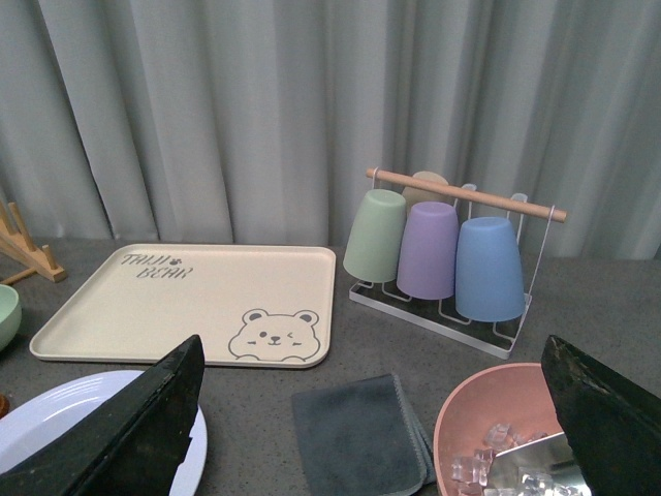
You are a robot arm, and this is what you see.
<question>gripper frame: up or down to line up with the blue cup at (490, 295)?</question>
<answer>down</answer>
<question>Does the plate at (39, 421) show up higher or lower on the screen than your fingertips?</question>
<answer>lower</answer>
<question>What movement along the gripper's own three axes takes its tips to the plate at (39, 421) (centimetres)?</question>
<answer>left 29.7, then down 27.7, then forward 18.9</answer>
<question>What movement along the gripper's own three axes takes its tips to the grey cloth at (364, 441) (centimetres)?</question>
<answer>right 2.3, then down 28.7, then forward 17.6</answer>
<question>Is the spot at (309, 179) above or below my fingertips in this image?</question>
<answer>above</answer>
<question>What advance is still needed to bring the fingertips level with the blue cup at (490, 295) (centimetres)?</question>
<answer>29.6</answer>
